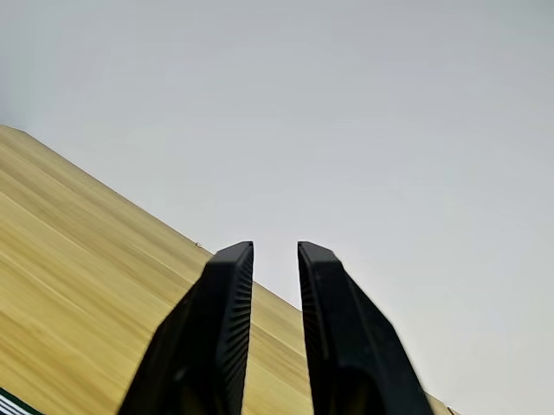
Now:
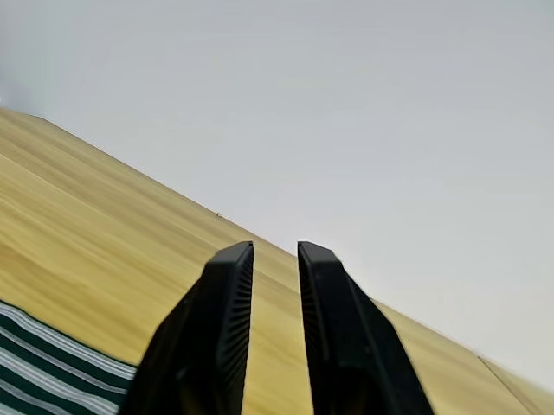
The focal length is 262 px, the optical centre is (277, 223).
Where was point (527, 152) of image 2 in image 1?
[497, 210]
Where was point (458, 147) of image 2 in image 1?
[433, 200]
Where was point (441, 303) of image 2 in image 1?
[415, 350]
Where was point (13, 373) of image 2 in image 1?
out of view
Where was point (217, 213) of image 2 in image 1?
[197, 243]
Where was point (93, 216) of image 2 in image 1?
[61, 245]
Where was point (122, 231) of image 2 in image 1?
[91, 263]
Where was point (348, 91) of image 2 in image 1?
[334, 138]
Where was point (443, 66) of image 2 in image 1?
[422, 125]
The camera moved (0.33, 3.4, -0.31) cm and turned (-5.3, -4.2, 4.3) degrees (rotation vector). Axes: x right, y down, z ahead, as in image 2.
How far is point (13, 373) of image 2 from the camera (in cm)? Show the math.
Same point in image 1: out of view, so can't triangulate
Depth by eye ~ 19.5 cm
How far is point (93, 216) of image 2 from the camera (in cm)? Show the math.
Same point in image 1: (61, 245)
Lens distortion: small
With the camera's turn undone = (61, 245) rotated by (5.3, 4.2, -4.3) degrees = (94, 235)
Parallax in y = 235 - 216 = 19 px
Pixels from centre = 235 - 223 = 12 px
Depth = (focal length * move down - pixels from centre * move ahead) / parallax = (262 * 3.4 - 12 * (-0.31)) / 19 = (890.8 - (-3.72)) / 19 = 894.52 / 19 = 47.1 cm
